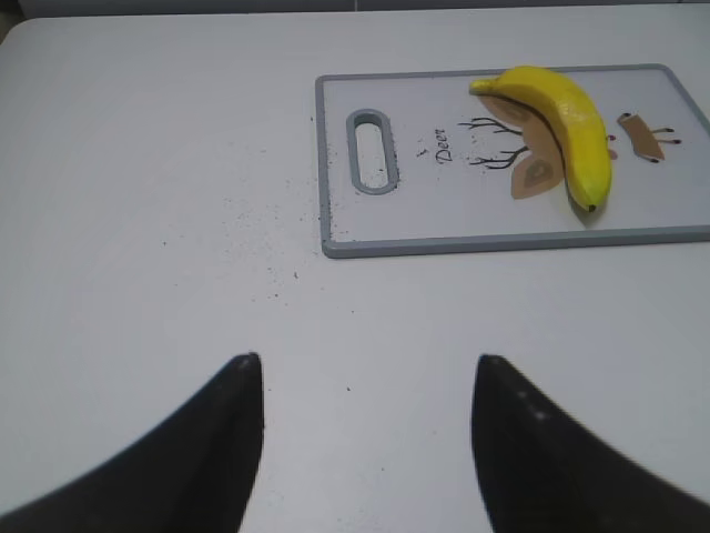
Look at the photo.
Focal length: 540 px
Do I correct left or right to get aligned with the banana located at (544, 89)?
right
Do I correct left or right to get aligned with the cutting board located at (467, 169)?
right
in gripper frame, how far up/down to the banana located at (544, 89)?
up: 3.7 cm
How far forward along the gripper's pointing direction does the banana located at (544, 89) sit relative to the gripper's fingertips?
40.8 cm
